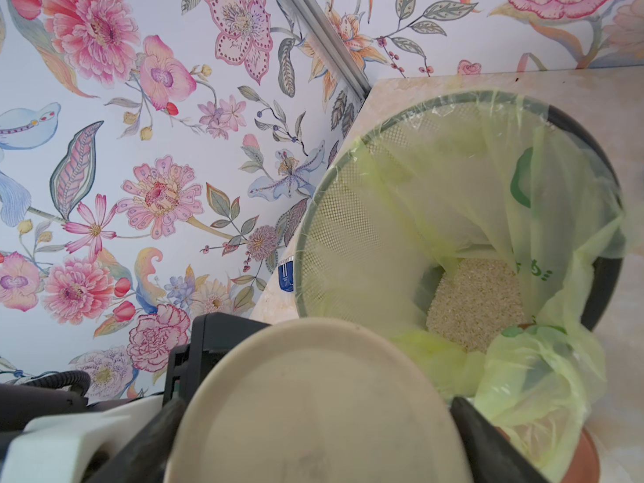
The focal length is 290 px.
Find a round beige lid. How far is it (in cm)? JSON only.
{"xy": [318, 436], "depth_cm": 8.3}
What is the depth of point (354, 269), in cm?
32.8
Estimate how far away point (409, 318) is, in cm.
40.2
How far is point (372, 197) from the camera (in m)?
0.32
